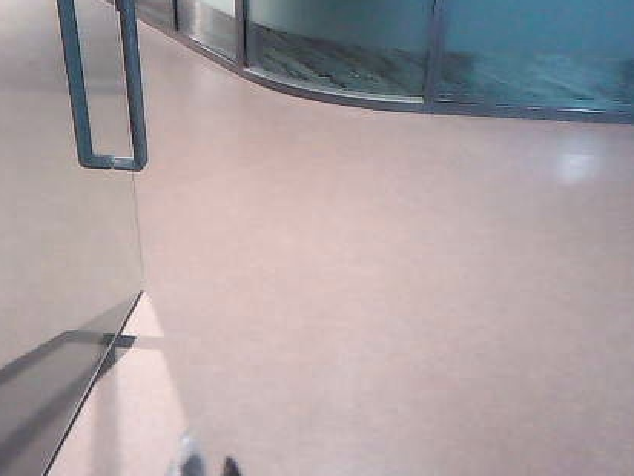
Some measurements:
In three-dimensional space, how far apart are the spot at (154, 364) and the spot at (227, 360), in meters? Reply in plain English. A string stretched from the spot at (154, 364) to the spot at (227, 360) would measure 0.159 meters.
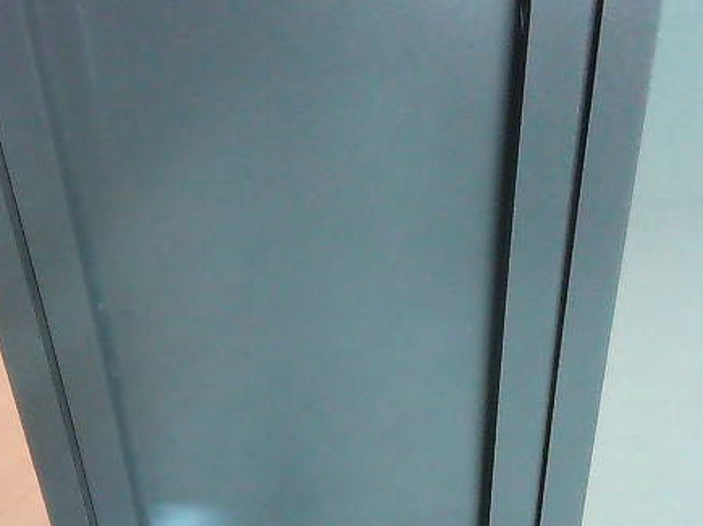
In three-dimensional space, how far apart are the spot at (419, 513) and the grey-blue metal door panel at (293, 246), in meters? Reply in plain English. A string stretched from the spot at (419, 513) to the grey-blue metal door panel at (293, 246) would measure 0.181 meters.
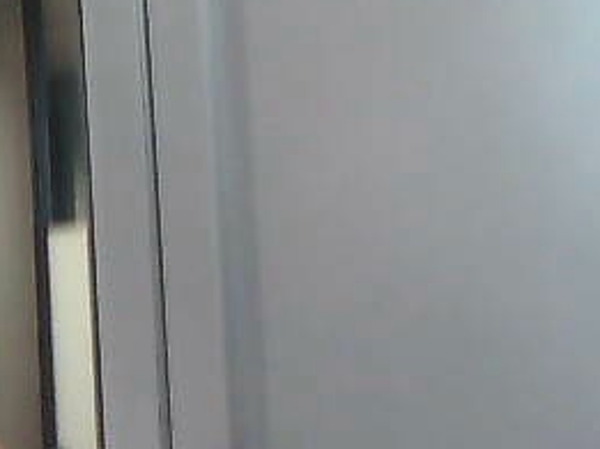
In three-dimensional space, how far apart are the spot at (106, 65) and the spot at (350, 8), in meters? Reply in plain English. A string stretched from the spot at (106, 65) to the spot at (350, 8) would measure 0.105 meters.
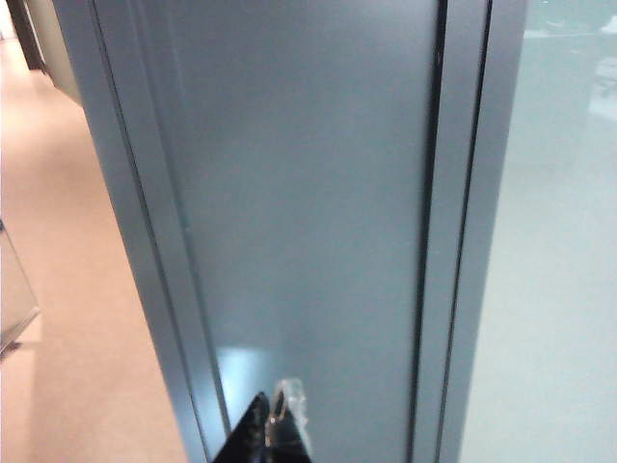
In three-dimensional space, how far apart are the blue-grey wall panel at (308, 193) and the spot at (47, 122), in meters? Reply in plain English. A string stretched from the blue-grey wall panel at (308, 193) to the spot at (47, 122) would measure 4.879 meters.
